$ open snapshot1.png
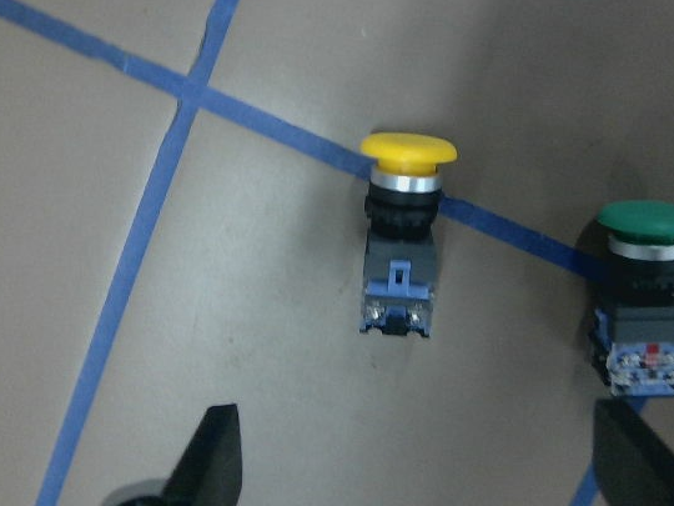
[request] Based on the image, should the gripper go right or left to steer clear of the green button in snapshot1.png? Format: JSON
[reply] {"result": "left"}
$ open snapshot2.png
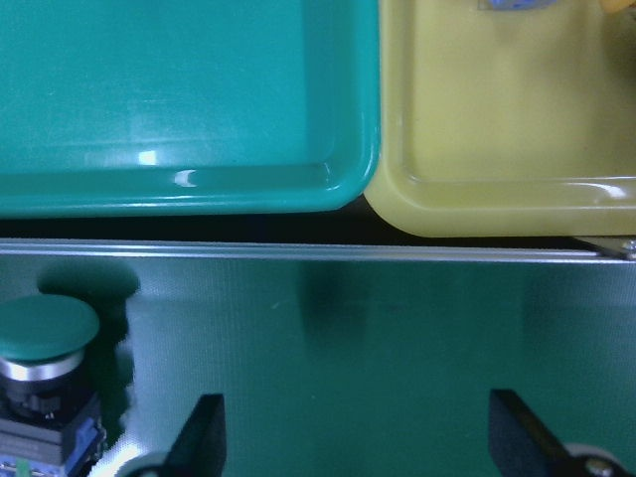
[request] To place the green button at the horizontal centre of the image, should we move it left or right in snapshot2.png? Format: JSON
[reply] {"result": "right"}
